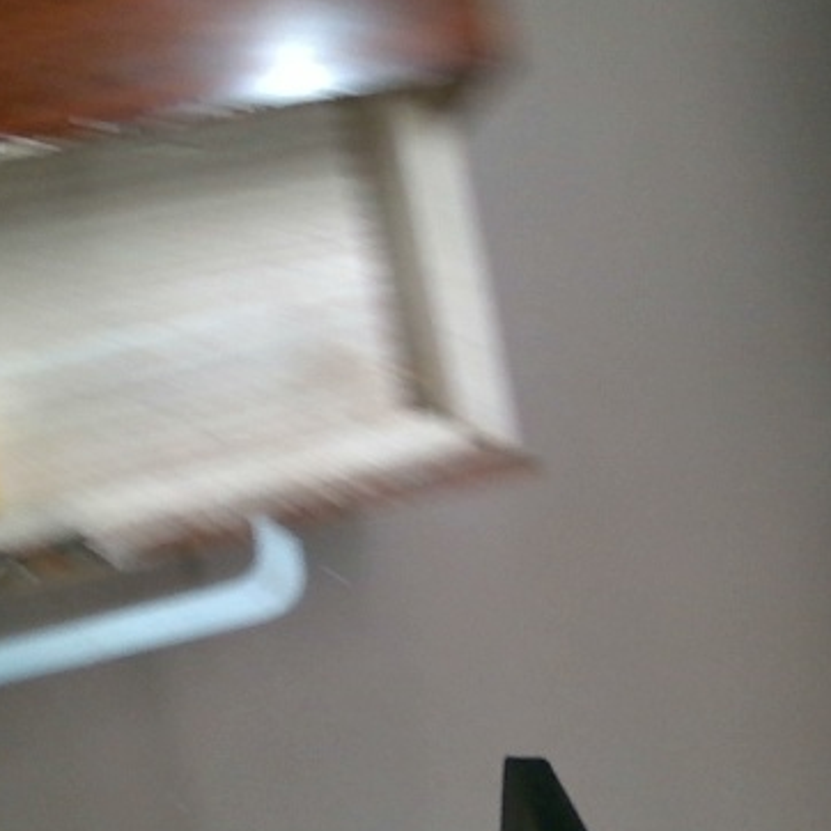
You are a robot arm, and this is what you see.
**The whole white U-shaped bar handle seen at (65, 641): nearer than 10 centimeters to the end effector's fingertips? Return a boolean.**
false

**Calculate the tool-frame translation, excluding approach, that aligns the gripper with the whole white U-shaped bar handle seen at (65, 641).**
left by 7.4 centimeters, down by 2.3 centimeters

